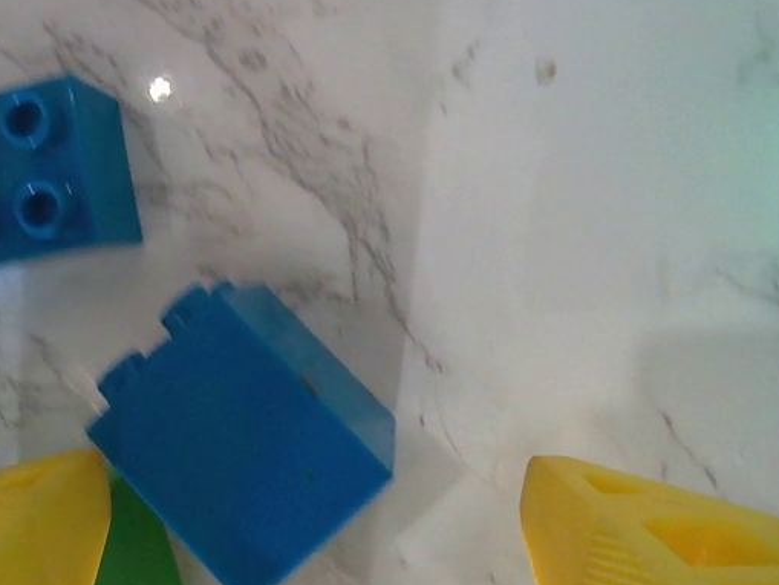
<question>Which horizontal direction in the frame leads the blue lego at (x=248, y=438) to the small blue studded plastic brick at (x=14, y=175)? Format: JSON</question>
<answer>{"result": "left"}</answer>
<question>Relative to the small blue studded plastic brick at (x=14, y=175), is the blue lego at (x=248, y=438) up or down in the image? Format: JSON</question>
<answer>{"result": "down"}</answer>
